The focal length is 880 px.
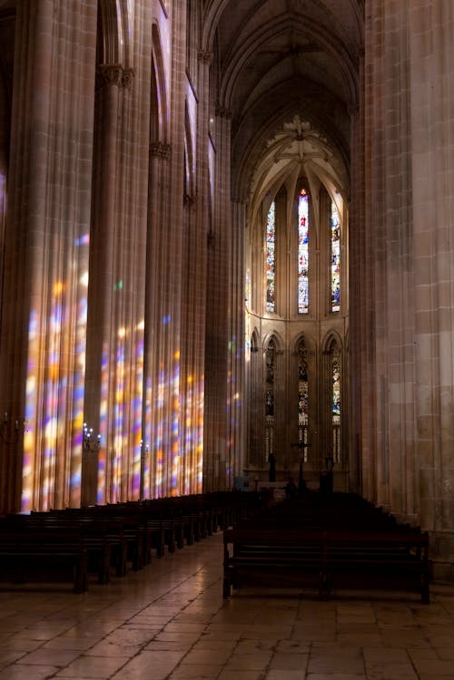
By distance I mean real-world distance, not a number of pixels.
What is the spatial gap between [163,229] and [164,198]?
1163 mm

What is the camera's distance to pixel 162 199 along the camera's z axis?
31.2 metres

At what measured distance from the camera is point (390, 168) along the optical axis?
18.0 m

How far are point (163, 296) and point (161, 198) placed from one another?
355 cm

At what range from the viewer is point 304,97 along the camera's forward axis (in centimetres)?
5247

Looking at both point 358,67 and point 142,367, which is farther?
point 358,67

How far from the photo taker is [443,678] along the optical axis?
21.1 ft

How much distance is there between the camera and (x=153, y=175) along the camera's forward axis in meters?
31.2

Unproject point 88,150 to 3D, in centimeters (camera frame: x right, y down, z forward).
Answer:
(-316, -434, 2006)

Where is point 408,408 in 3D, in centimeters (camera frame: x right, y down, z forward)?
(363, 137, 1764)

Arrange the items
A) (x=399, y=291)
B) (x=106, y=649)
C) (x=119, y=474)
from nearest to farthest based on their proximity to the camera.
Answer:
(x=106, y=649), (x=399, y=291), (x=119, y=474)

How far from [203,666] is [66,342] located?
1285 cm

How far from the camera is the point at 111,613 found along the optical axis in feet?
30.5

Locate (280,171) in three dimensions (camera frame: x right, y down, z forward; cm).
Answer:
(374, -1185, 6188)

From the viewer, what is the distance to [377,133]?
931 inches

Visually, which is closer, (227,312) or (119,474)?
(119,474)

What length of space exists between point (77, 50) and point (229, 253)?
1071 inches

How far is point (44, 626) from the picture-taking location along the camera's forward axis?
328 inches

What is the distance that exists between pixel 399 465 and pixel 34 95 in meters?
11.1

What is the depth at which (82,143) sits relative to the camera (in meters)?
20.0

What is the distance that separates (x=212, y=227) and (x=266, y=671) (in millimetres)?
38969

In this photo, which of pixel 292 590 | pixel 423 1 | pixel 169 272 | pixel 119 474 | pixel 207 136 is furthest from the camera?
pixel 207 136

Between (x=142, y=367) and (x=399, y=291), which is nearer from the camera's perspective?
(x=399, y=291)
